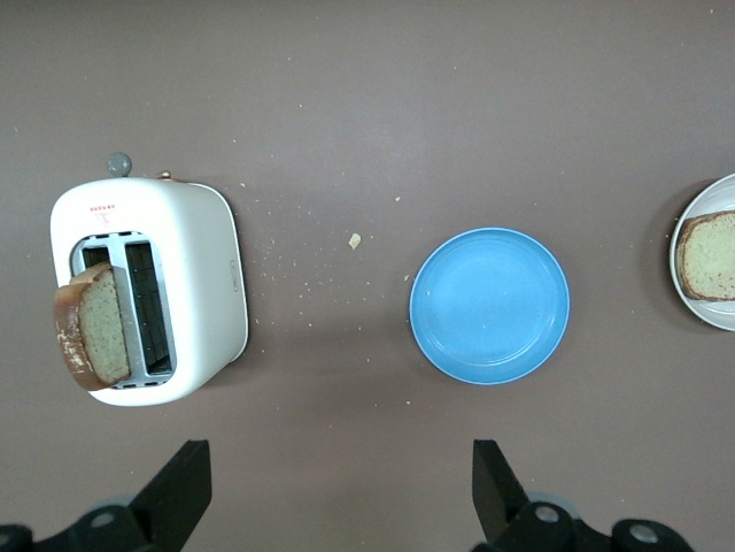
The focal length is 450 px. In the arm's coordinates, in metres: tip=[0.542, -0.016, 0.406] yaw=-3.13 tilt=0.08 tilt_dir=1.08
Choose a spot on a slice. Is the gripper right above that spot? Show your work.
Slice: pixel (90, 336)
Going straight down, the gripper lands at: (375, 278)
Error right in the picture ≈ -0.236 m
Error up in the picture ≈ -0.013 m
Picture right, in the arm's axes = (cos(yaw), sin(yaw)) = (cos(-3.13), sin(-3.13)) = (-1.000, -0.012)
Picture up, in the arm's axes = (-sin(yaw), cos(yaw)) = (0.012, -1.000)
Move = error right * picture right + error up * picture up = -0.236 * (-1.000, -0.012) + (-0.013) * (0.012, -1.000) = (0.236, 0.016) m
Target = tip + move = (0.542, -0.016) + (0.236, 0.016) = (0.778, 0.000) m
Length of the move = sqrt(0.236^2 + 0.016^2) = 0.237 m
Lined up (within 0.02 m)? 0.237 >= 0.02, so no
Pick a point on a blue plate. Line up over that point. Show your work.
Blue plate: pixel (488, 309)
Going straight down, the gripper lands at: (375, 278)
Error right in the picture ≈ 0.144 m
Error up in the picture ≈ -0.042 m
Picture right, in the arm's axes = (cos(yaw), sin(yaw)) = (cos(-3.13), sin(-3.13)) = (-1.000, -0.012)
Picture up, in the arm's axes = (-sin(yaw), cos(yaw)) = (0.012, -1.000)
Move = error right * picture right + error up * picture up = 0.144 * (-1.000, -0.012) + (-0.042) * (0.012, -1.000) = (-0.145, 0.040) m
Target = tip + move = (0.542, -0.016) + (-0.145, 0.040) = (0.397, 0.024) m
Length of the move = sqrt((-0.145)^2 + 0.040^2) = 0.150 m
Lined up before the move (within 0.02 m)? 0.150 >= 0.02, so no
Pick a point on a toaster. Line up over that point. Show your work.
Toaster: pixel (164, 232)
Going straight down, the gripper lands at: (375, 278)
Error right in the picture ≈ -0.189 m
Error up in the picture ≈ 0.070 m
Picture right, in the arm's axes = (cos(yaw), sin(yaw)) = (cos(-3.13), sin(-3.13)) = (-1.000, -0.012)
Picture up, in the arm's axes = (-sin(yaw), cos(yaw)) = (0.012, -1.000)
Move = error right * picture right + error up * picture up = -0.189 * (-1.000, -0.012) + 0.070 * (0.012, -1.000) = (0.190, -0.068) m
Target = tip + move = (0.542, -0.016) + (0.190, -0.068) = (0.732, -0.084) m
Length of the move = sqrt(0.190^2 + (-0.068)^2) = 0.202 m
Lined up before the move (within 0.02 m)? 0.202 >= 0.02, so no
